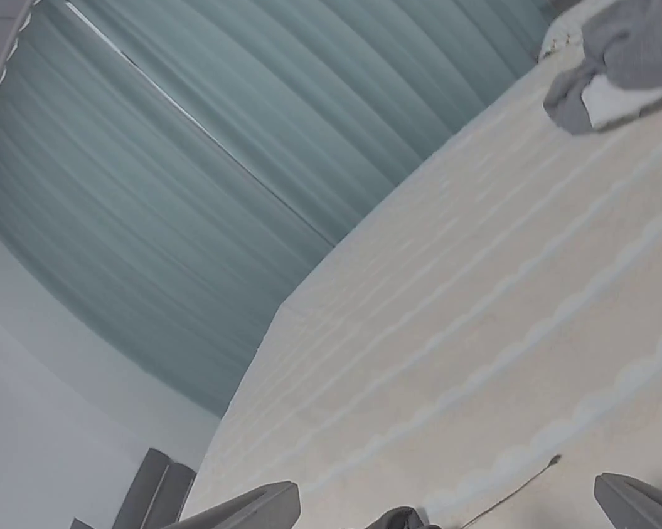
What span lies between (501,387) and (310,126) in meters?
1.55

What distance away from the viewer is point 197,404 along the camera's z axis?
2.33 metres

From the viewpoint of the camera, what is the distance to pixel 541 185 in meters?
0.33

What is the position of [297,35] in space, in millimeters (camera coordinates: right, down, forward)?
(-208, -1029, 1390)

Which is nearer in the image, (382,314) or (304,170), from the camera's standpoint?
(382,314)

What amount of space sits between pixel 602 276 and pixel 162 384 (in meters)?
2.69

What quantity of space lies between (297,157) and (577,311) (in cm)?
156.4

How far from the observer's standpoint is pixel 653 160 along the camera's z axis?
191 mm

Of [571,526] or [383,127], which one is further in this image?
[383,127]

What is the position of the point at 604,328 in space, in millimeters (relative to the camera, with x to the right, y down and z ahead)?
(157, 33, 142)

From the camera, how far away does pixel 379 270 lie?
60.3 cm

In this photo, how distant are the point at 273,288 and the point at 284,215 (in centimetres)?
42.5

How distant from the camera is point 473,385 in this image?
8.17 inches

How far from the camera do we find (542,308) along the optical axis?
0.20 m

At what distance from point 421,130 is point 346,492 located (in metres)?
1.52

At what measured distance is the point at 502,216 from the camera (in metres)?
0.35

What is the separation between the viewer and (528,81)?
2.841 feet

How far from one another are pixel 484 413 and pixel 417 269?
28.7 centimetres

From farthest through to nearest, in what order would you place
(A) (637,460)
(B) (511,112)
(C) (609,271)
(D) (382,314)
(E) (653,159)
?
(B) (511,112), (D) (382,314), (E) (653,159), (C) (609,271), (A) (637,460)

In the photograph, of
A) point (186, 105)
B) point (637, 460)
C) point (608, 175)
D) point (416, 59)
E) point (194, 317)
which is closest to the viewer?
point (637, 460)

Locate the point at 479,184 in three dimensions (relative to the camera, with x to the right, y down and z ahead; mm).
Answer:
(235, -139, 498)

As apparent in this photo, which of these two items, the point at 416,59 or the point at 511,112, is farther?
the point at 416,59

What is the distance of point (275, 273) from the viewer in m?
1.85
